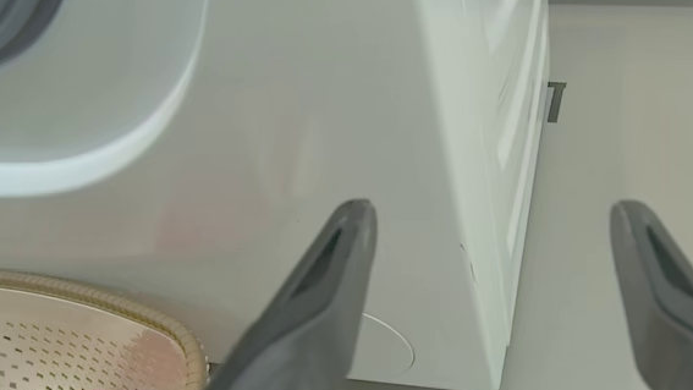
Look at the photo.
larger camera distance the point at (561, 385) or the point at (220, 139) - the point at (561, 385)
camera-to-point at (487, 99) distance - 31.9 centimeters
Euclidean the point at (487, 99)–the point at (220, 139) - 13.7 centimeters
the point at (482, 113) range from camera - 30.7 centimeters
